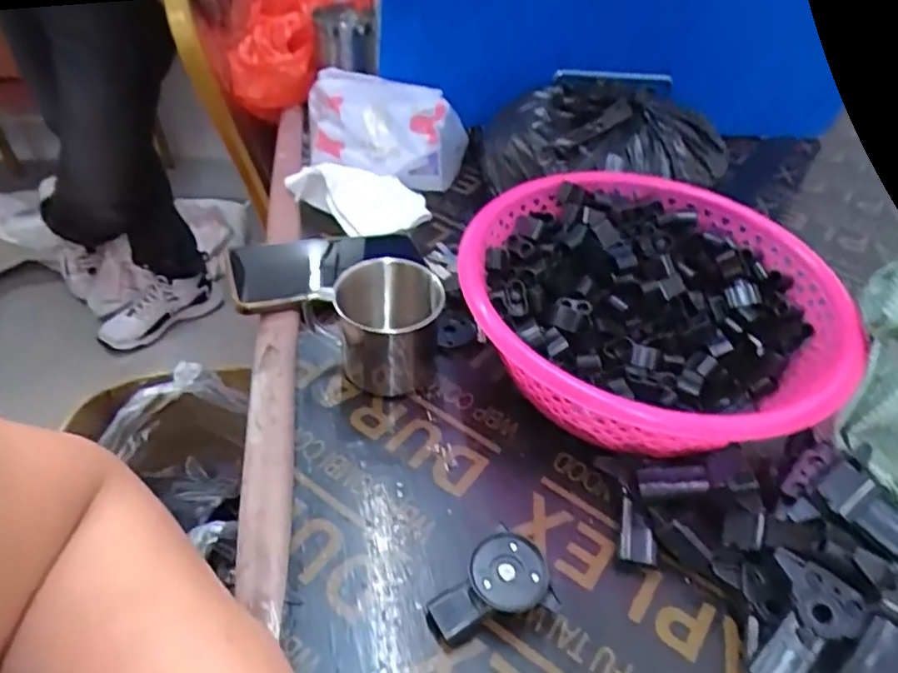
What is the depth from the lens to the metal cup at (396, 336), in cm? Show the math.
Edges: (389, 256), (389, 398)
Physical size across the view ≈ 10.3 cm
Apparent size = 398 − 256 = 142 px
Focal length ≈ 620 px
Distance = focal length × physical size / apparent size = 620 × 10.3 / 142 = 45.0 cm
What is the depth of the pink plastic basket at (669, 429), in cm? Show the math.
Edges: (469, 312), (859, 312)
Physical size across the view ≈ 28.9 cm
Apparent size = 859 − 469 = 390 px
Distance = focal length × physical size / apparent size = 620 × 28.9 / 390 = 45.9 cm
